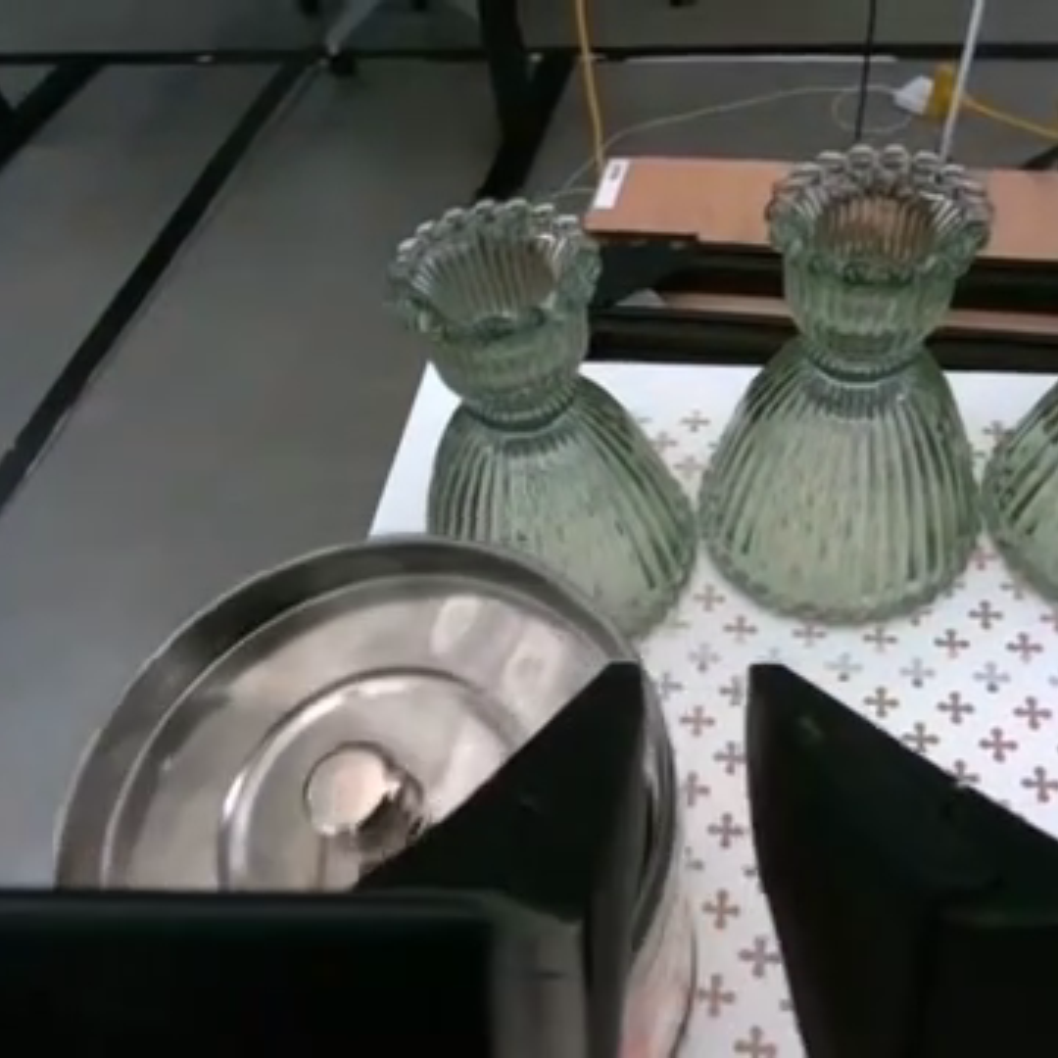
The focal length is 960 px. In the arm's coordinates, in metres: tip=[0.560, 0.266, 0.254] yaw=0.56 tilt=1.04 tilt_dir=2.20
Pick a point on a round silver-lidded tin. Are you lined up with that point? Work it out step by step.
Round silver-lidded tin: pixel (374, 794)
Going straight down, the gripper lands at: (714, 952)
Gap right in the picture: about -0.040 m
Gap up in the picture: about -0.003 m
Picture right, in the arm's axes = (cos(yaw), sin(yaw)) = (cos(0.56), sin(0.56)) = (0.847, 0.531)
Picture up, in the arm's axes = (-sin(yaw), cos(yaw)) = (-0.531, 0.847)
Move = gap right * picture right + gap up * picture up = -0.040 * (0.847, 0.531) + (-0.003) * (-0.531, 0.847) = (-0.032, -0.024) m
Target = tip + move = (0.560, 0.266) + (-0.032, -0.024) = (0.528, 0.242) m
Length of the move = sqrt((-0.032)^2 + (-0.024)^2) = 0.040 m
Lined up (within 0.02 m)? 0.040 >= 0.02, so no
